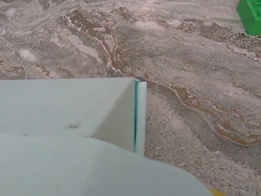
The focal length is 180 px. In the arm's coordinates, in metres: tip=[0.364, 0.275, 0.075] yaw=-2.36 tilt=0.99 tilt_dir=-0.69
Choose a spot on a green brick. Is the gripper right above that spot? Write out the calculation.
Green brick: at (260, 13)
Where the gripper would land: (141, 193)
Offset right in the picture ≈ 0.130 m
Offset up in the picture ≈ 0.159 m
Picture right, in the arm's axes = (cos(yaw), sin(yaw)) = (cos(-2.36), sin(-2.36)) = (-0.710, -0.704)
Picture up, in the arm's axes = (-sin(yaw), cos(yaw)) = (0.704, -0.710)
Move = offset right × picture right + offset up × picture up = 0.130 × (-0.710, -0.704) + 0.159 × (0.704, -0.710) = (0.020, -0.204) m
New position = tip + move = (0.364, 0.275) + (0.020, -0.204) = (0.384, 0.071) m
Distance to move = √(0.020² + (-0.204)²) = 0.205 m
Lined up (within 0.02 m)? 0.205 ≥ 0.02, so no
